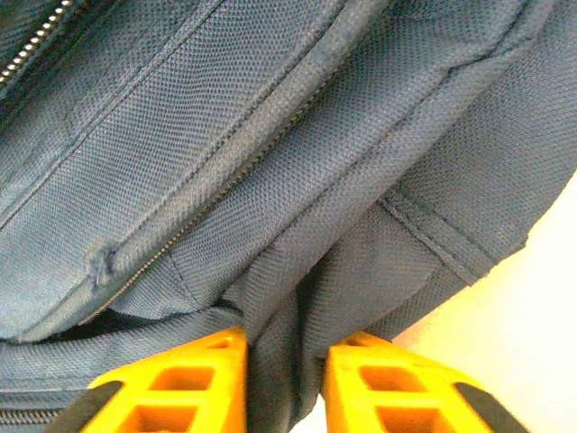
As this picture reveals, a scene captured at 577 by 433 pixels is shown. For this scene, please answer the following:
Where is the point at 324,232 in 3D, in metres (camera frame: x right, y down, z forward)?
(0.007, 0.003, 0.074)

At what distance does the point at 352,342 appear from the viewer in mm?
82

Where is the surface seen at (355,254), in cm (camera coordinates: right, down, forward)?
(1.5, 0.9, 8.2)

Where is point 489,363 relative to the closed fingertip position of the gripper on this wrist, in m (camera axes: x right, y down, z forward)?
(0.053, 0.004, 0.000)

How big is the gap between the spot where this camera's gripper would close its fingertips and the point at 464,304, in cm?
4.9

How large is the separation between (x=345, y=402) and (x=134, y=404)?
0.035 meters

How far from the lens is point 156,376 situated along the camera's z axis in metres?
0.067

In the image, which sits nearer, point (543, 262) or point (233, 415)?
point (233, 415)

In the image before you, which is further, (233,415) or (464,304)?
(464,304)

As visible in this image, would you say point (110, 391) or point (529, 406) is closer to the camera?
point (110, 391)

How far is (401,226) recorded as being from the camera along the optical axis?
83mm

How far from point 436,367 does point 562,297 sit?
0.150ft

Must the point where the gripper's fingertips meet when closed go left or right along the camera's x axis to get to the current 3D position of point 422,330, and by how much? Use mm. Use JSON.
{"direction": "right", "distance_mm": 37}

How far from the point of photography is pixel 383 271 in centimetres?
8.3

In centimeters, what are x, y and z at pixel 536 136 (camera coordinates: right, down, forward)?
(5.8, -1.9, 8.2)

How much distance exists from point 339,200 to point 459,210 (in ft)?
0.105

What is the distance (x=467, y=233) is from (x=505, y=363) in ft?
0.128

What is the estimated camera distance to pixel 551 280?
90mm

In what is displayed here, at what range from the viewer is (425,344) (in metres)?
0.101

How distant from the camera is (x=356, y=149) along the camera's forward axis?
0.069 metres

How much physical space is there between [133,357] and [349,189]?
7.1 cm

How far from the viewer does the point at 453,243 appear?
83 mm

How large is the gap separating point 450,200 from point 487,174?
0.035ft

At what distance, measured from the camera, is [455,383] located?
6.3 centimetres
